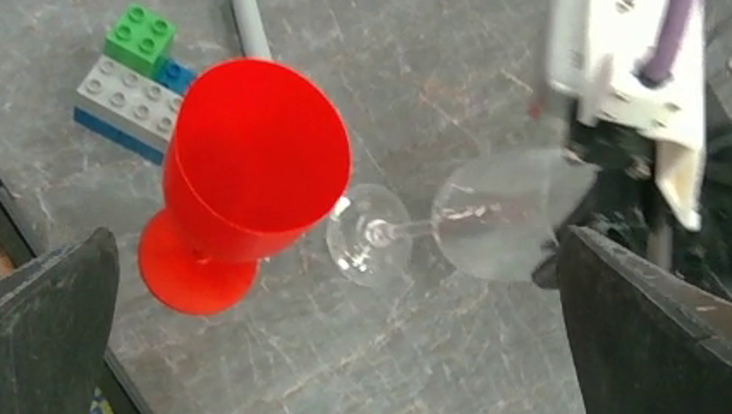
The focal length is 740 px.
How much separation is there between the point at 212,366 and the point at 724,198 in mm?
305

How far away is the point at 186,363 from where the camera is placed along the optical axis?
0.44 meters

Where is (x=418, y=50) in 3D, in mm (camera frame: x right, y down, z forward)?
(42, -128, 599)

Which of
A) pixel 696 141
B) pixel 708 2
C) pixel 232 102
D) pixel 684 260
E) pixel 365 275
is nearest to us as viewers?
pixel 696 141

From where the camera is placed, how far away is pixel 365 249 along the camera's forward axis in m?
0.52

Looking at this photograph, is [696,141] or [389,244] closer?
[696,141]

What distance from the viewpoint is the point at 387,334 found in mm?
500

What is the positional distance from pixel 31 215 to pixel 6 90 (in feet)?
0.28

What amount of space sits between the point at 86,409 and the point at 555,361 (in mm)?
458

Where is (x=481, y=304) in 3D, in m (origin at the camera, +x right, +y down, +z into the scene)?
(0.082, 0.069, 0.536)

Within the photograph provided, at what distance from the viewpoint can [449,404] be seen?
0.50 m

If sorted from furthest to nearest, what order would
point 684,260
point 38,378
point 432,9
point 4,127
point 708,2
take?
point 708,2, point 432,9, point 4,127, point 684,260, point 38,378

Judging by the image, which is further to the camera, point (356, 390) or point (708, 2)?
point (708, 2)

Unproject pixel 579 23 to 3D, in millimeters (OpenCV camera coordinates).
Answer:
(63, -54, 216)

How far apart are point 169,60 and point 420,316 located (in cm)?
24.3

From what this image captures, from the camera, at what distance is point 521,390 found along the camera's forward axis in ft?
1.72

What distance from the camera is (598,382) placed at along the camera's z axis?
128 mm

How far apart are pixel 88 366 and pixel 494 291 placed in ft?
1.44

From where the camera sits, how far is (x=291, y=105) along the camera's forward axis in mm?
357

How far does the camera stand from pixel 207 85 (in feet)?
1.09

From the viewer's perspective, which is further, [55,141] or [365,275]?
[365,275]

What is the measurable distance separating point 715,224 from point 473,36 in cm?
40.6

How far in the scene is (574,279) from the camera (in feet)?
0.46
